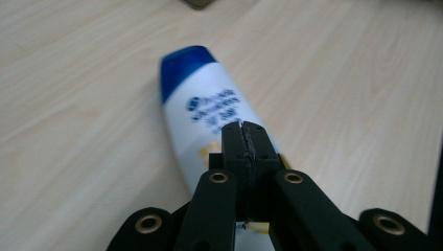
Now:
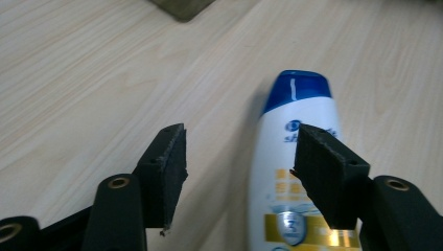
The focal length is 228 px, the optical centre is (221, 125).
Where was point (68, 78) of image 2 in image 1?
[99, 51]
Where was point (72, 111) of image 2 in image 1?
[103, 76]
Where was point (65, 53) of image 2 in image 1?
[97, 31]
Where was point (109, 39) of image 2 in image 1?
[134, 21]
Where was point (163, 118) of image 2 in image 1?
hidden
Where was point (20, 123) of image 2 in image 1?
[60, 84]
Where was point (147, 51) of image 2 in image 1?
[167, 32]
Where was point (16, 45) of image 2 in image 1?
[57, 23]
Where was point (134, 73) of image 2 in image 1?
[155, 49]
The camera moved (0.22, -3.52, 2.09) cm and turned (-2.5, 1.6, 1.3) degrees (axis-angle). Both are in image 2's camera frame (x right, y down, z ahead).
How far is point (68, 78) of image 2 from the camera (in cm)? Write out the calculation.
Match in image 1: (99, 51)
Lens distortion: small
With the camera's turn undone = (99, 51) rotated by (2.5, -1.6, -1.3) degrees = (87, 42)
Disparity in y = 42 - 78 = -36 px
Pixels from centre = 42 - 125 = -83 px
Depth = (focal length × move down - pixels from centre × move ahead) / disparity = (228 × (-3.52) - (-83) × 2.09) / (-36) = (-802.56 - (-173.47)) / (-36) = -629.09 / (-36) = 17.5 cm
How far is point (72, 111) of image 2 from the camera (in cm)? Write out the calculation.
Match in image 1: (103, 76)
Lens distortion: small
With the camera's turn undone = (103, 76) rotated by (2.5, -1.6, -1.3) degrees = (92, 68)
Disparity in y = 68 - 111 = -43 px
Pixels from centre = 68 - 125 = -57 px
Depth = (focal length × move down - pixels from centre × move ahead) / disparity = (228 × (-3.52) - (-57) × 2.09) / (-43) = (-802.56 - (-119.13)) / (-43) = -683.43 / (-43) = 15.9 cm
